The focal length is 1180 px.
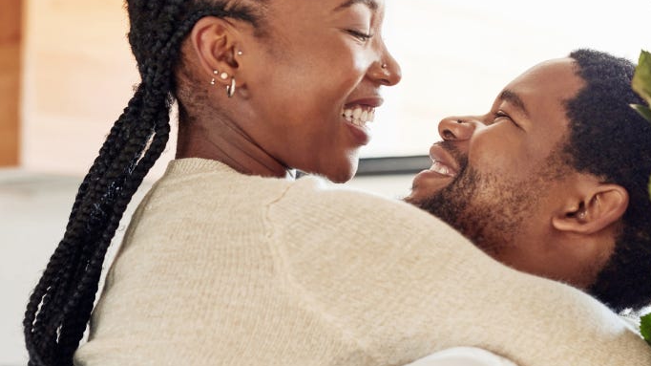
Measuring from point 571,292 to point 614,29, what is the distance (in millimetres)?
1779

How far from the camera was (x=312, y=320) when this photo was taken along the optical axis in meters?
0.94

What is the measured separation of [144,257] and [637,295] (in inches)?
21.7

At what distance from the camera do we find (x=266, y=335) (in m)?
0.95

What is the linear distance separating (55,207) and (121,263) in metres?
2.26

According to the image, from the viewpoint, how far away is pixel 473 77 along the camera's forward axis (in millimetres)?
2885

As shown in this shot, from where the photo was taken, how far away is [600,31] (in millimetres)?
2677

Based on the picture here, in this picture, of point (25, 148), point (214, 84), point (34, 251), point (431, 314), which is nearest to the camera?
point (431, 314)

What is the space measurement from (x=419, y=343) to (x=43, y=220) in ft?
8.20

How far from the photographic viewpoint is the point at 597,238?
1241 millimetres

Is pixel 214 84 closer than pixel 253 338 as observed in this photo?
No

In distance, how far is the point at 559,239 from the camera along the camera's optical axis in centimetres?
124

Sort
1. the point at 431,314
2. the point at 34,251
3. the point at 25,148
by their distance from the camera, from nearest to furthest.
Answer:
the point at 431,314
the point at 25,148
the point at 34,251

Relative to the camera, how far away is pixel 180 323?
0.97 meters

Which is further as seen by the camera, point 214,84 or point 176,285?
point 214,84

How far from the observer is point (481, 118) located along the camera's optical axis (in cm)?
138

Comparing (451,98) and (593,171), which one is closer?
(593,171)

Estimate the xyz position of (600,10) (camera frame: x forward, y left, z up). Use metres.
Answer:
(2.69, -0.63, 0.40)

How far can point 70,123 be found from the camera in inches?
108

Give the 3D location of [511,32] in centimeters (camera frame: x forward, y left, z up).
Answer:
(282, -45, 36)

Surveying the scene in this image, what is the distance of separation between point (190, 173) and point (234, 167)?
90 mm

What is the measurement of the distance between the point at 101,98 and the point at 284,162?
1.67 metres

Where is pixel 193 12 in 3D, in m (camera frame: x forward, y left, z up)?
(1.17, 0.13, 0.17)
